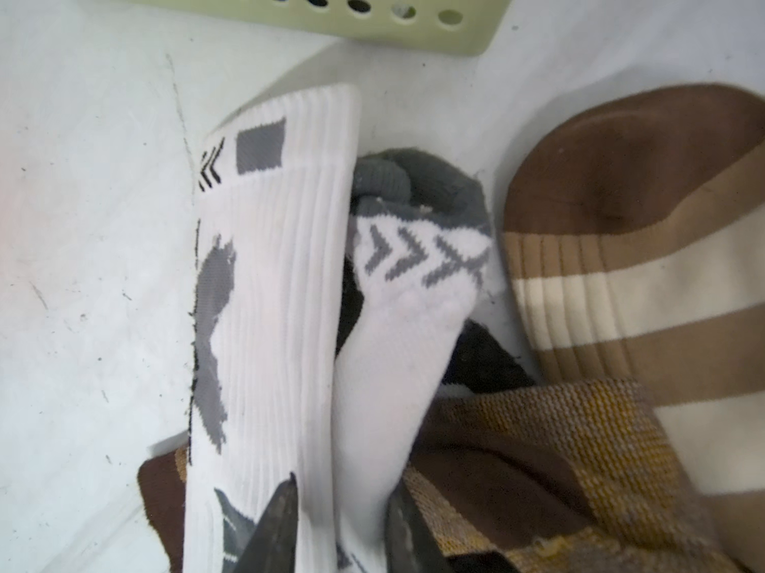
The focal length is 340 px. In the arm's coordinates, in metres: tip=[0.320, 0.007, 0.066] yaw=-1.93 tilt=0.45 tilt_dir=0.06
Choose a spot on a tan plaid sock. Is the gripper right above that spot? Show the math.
Tan plaid sock: at (552, 422)
Going straight down, the gripper lands at: (342, 499)
Error right in the picture ≈ 0.058 m
Error up in the picture ≈ 0.020 m
Picture right, in the arm's axes = (cos(yaw), sin(yaw)) = (cos(-1.93), sin(-1.93)) = (-0.352, -0.936)
Picture up, in the arm's axes = (-sin(yaw), cos(yaw)) = (0.936, -0.352)
Move = error right × picture right + error up × picture up = 0.058 × (-0.352, -0.936) + 0.020 × (0.936, -0.352) = (-0.002, -0.061) m
Target = tip + move = (0.320, 0.007) + (-0.002, -0.061) = (0.318, -0.054) m
Distance to move = √((-0.002)² + (-0.061)²) = 0.061 m
Lined up (within 0.02 m)? 0.061 ≥ 0.02, so no
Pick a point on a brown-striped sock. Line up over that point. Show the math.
Brown-striped sock: at (684, 263)
Going straight down, the gripper lands at: (342, 499)
Error right in the picture ≈ 0.093 m
Error up in the picture ≈ 0.062 m
Picture right, in the arm's axes = (cos(yaw), sin(yaw)) = (cos(-1.93), sin(-1.93)) = (-0.352, -0.936)
Picture up, in the arm's axes = (-sin(yaw), cos(yaw)) = (0.936, -0.352)
Move = error right × picture right + error up × picture up = 0.093 × (-0.352, -0.936) + 0.062 × (0.936, -0.352) = (0.025, -0.109) m
Target = tip + move = (0.320, 0.007) + (0.025, -0.109) = (0.345, -0.102) m
Distance to move = √(0.025² + (-0.109)²) = 0.112 m
Lined up before the move (within 0.02 m)? 0.112 ≥ 0.02, so no
